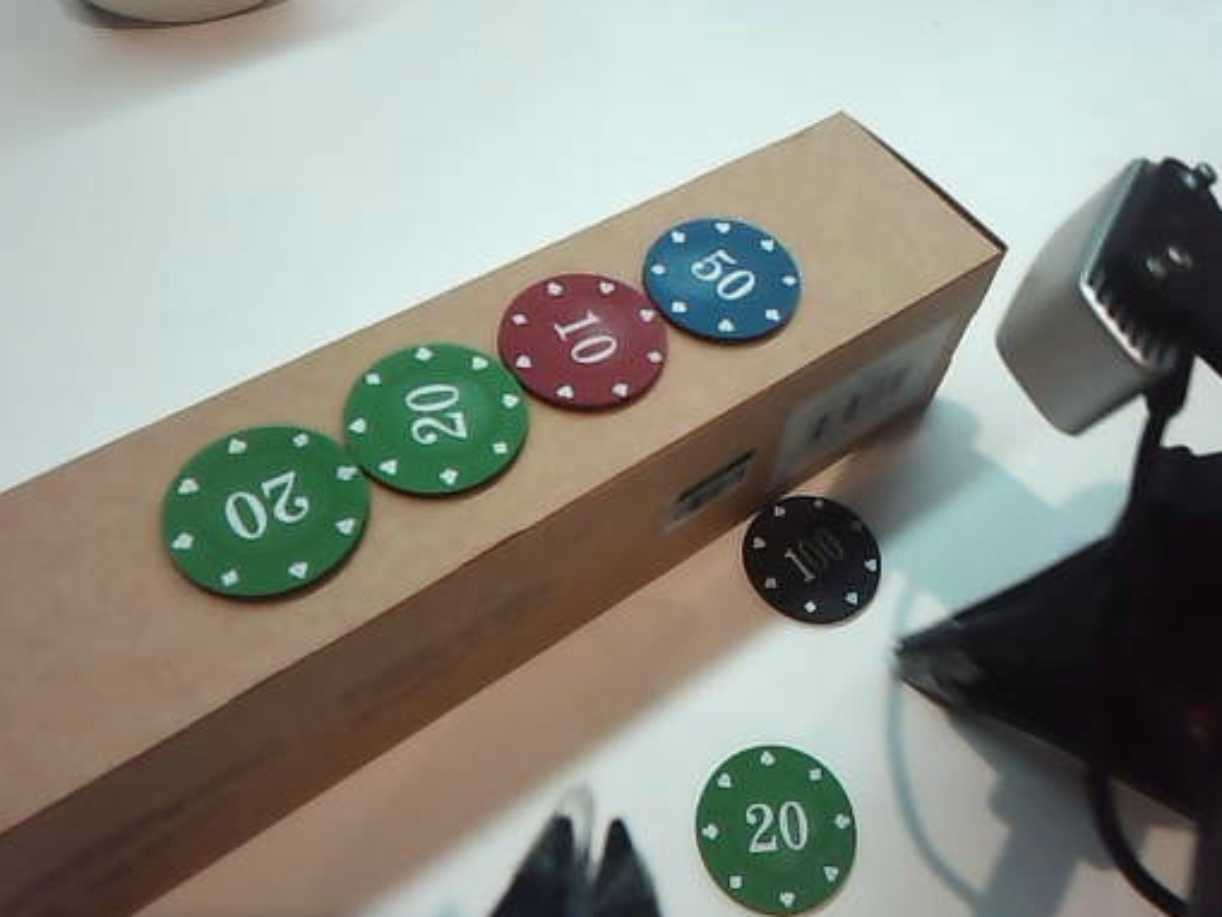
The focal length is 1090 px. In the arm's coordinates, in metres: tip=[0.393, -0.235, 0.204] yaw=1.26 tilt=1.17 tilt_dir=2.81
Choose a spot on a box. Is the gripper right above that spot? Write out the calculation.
Box: at (111, 718)
Going straight down, the gripper lands: below the image
Gap right in the image ≈ -0.087 m
Gap up in the image ≈ 0.048 m
Image right, in the arm's axes = (cos(yaw), sin(yaw)) = (cos(1.26), sin(1.26)) = (0.306, 0.952)
Image up, in the arm's axes = (-sin(yaw), cos(yaw)) = (-0.952, 0.306)
Move = gap right · image right + gap up · image up = -0.087 · (0.306, 0.952) + 0.048 · (-0.952, 0.306) = (-0.072, -0.068) m
Goal = tip + move = (0.393, -0.235) + (-0.072, -0.068) = (0.321, -0.303) m
Length of the move = √((-0.072)² + (-0.068)²) = 0.099 m
Lined up (within 0.02 m)? 0.099 ≥ 0.02, so no
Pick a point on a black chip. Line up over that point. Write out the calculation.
Black chip: at (810, 555)
Going straight down, the gripper lands: below the image
Gap right in the image ≈ 0.053 m
Gap up in the image ≈ 0.130 m
Image right, in the arm's axes = (cos(yaw), sin(yaw)) = (cos(1.26), sin(1.26)) = (0.306, 0.952)
Image up, in the arm's axes = (-sin(yaw), cos(yaw)) = (-0.952, 0.306)
Move = gap right · image right + gap up · image up = 0.053 · (0.306, 0.952) + 0.130 · (-0.952, 0.306) = (-0.108, 0.090) m
Goal = tip + move = (0.393, -0.235) + (-0.108, 0.090) = (0.285, -0.145) m
Length of the move = √((-0.108)² + 0.090²) = 0.141 m
Lined up before the move (within 0.02 m)? 0.141 ≥ 0.02, so no
